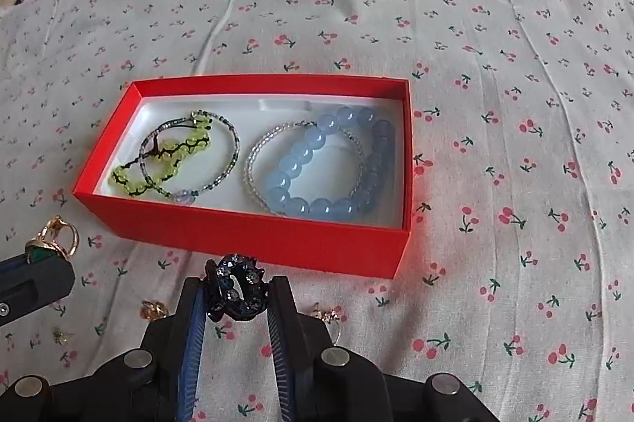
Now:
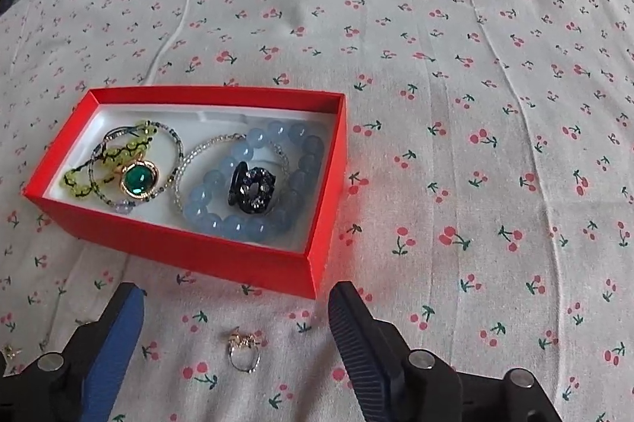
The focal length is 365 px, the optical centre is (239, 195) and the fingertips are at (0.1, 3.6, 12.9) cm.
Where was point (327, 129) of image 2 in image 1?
[393, 114]
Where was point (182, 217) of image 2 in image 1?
[262, 203]
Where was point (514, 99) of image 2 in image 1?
[555, 93]
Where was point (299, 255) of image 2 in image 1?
[395, 230]
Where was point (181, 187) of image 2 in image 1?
[254, 175]
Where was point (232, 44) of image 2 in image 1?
[288, 28]
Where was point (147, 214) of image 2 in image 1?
[219, 202]
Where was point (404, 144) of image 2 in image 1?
[462, 130]
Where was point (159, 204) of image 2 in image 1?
[231, 192]
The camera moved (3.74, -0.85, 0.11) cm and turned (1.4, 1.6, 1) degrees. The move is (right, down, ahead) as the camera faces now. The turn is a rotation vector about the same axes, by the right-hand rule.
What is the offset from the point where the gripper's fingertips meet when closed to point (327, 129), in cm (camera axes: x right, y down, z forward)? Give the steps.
Same point in image 1: (393, 114)
Lens distortion: too large to triangulate
Estimated depth ~ 18.4 cm
Right of the camera ~ 4.6 cm
Down from the camera ~ -3.5 cm
Offset = (right, down, depth) - fingertips = (4.6, -3.5, 18.4) - (0.1, 3.6, 12.9) = (4.5, -7.1, 5.5) cm
Between the fingers? no
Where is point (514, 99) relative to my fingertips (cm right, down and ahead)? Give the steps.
Same point in image 1: (555, 93)
Lens distortion: too large to triangulate
Estimated depth ~ 19.5 cm
Right of the camera ~ 19.2 cm
Down from the camera ~ -6.7 cm
Offset = (right, down, depth) - fingertips = (19.2, -6.7, 19.5) - (0.1, 3.6, 12.9) = (19.1, -10.3, 6.6) cm
Between the fingers? no
